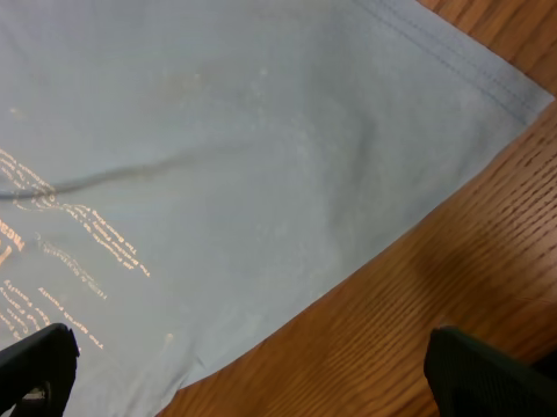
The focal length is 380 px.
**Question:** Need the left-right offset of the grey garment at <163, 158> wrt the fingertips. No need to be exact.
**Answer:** 63 mm to the left

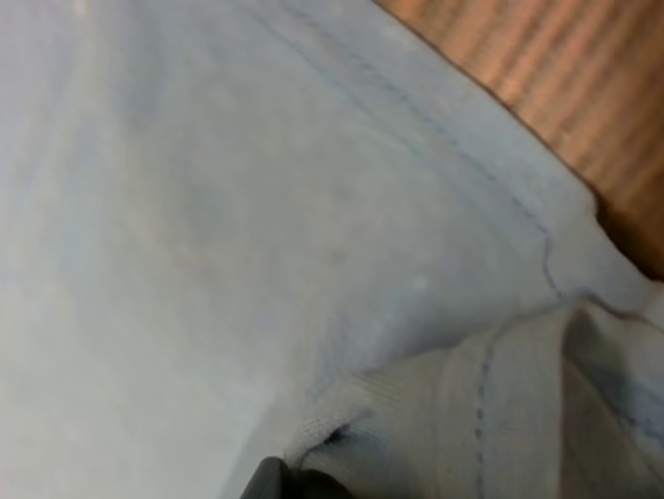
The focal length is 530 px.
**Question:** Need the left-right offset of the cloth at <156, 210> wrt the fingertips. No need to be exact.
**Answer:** 33 mm to the left

